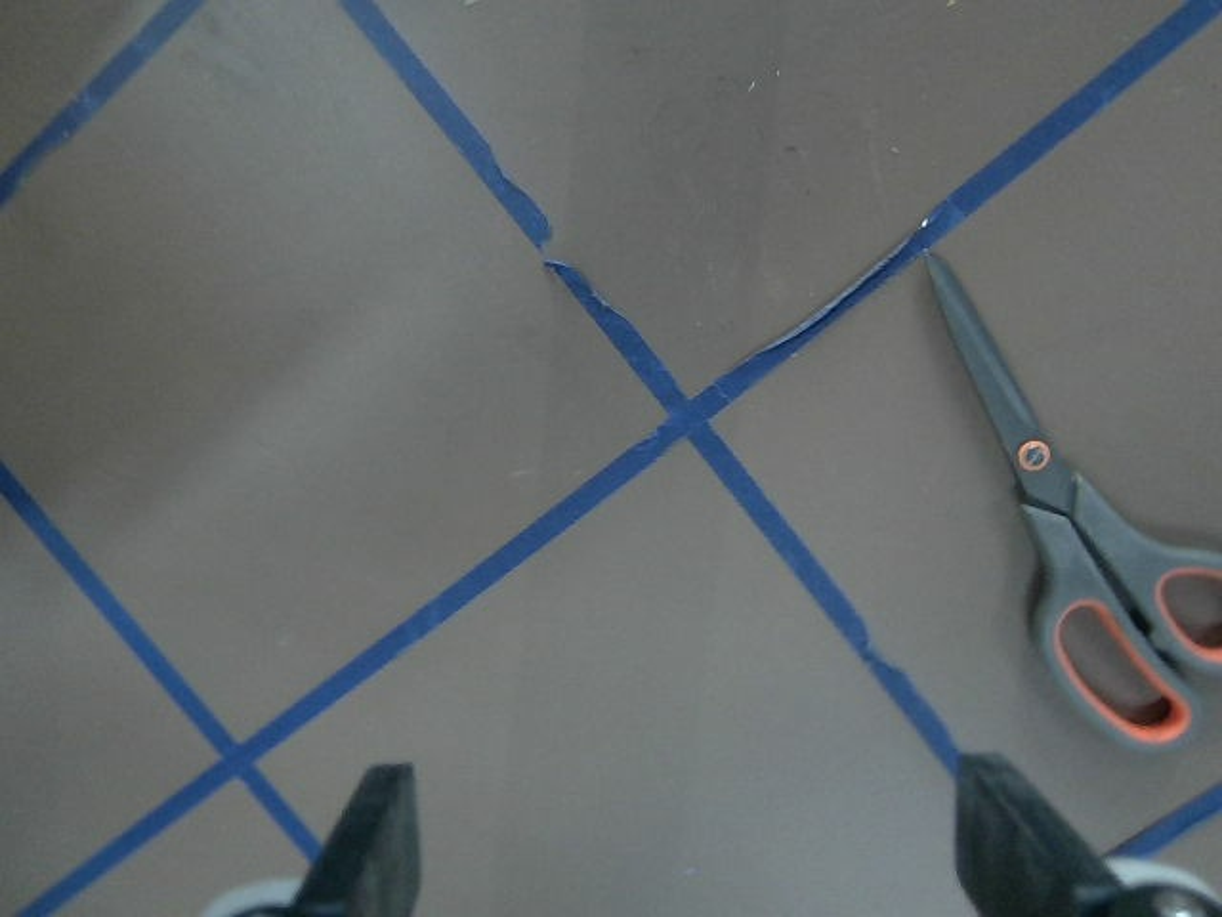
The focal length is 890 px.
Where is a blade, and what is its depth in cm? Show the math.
Pixel: (1016, 425)
Edge pixels: (934, 286), (1063, 511)
Size in pixels = sqrt((1063 - 934)^2 + (511 - 286)^2) = 259 px
Physical size ≈ 9.3 cm
Distance = focal length * physical size / size in pixels = 890 * 9.3 / 259 = 32.0 cm
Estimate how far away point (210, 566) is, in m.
0.361
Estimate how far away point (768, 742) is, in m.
0.349
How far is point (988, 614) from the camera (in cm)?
33.4
